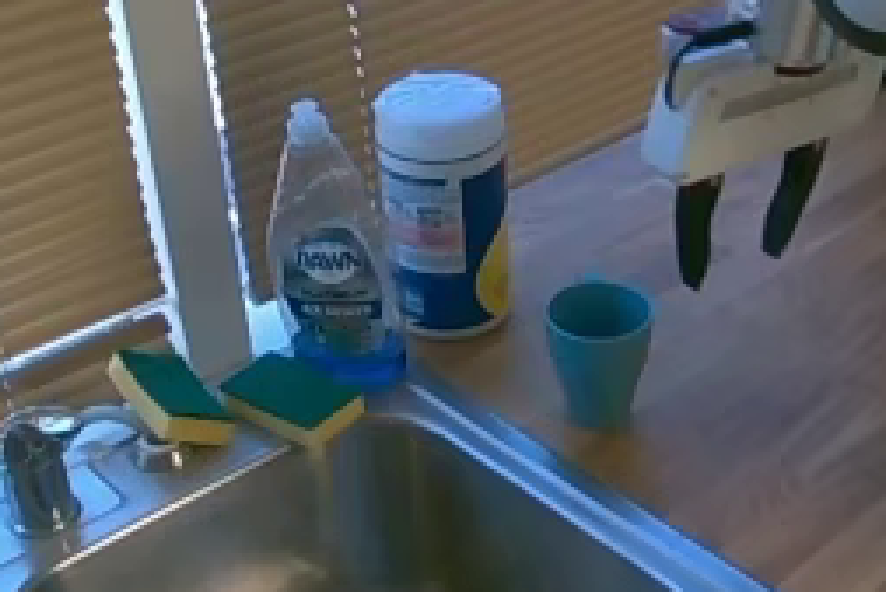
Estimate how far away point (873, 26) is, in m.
0.737
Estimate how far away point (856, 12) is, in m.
0.737
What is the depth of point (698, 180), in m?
0.906
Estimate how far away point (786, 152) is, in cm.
98.5
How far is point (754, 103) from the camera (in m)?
0.893
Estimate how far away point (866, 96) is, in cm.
97.3
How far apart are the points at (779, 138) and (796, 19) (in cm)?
9.7
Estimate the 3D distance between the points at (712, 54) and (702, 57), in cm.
0.9
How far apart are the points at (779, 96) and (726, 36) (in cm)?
7.0
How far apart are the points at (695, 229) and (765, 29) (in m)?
0.146
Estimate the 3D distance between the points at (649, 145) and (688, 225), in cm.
8.3
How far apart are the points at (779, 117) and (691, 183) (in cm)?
7.1
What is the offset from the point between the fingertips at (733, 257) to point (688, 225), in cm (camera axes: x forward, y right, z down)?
-5.3, -3.7, -2.1
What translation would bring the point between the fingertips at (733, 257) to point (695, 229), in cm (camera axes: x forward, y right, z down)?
-5.8, -3.3, -1.9
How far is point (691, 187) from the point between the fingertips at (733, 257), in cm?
9.4
